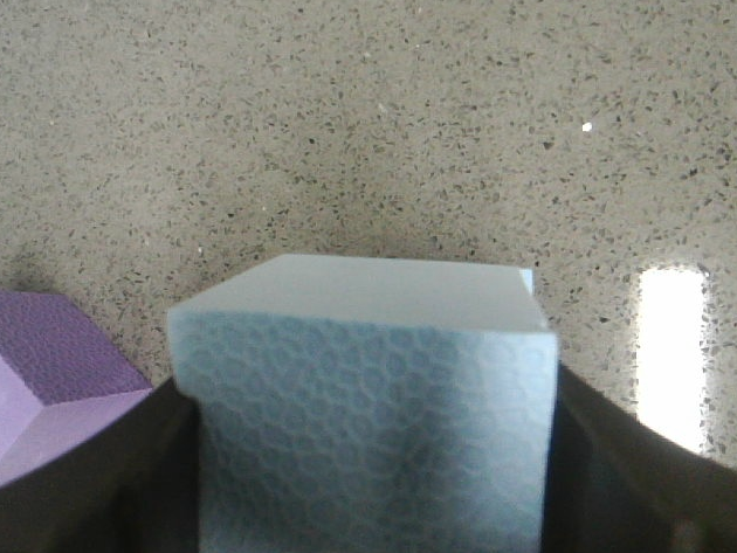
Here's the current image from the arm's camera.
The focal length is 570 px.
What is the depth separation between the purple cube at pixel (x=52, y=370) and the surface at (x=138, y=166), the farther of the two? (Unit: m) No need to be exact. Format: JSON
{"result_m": 0.05}
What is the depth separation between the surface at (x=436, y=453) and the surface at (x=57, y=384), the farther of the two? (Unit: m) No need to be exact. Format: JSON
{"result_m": 0.11}
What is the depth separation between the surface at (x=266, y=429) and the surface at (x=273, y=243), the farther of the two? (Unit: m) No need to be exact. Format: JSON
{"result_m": 0.14}
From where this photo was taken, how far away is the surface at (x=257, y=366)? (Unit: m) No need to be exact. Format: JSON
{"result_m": 0.09}
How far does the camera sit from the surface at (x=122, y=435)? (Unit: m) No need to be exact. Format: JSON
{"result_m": 0.08}
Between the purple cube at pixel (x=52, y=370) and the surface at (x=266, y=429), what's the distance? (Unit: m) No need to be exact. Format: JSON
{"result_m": 0.14}
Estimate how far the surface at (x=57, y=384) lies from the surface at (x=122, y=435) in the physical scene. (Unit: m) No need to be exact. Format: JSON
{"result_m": 0.13}
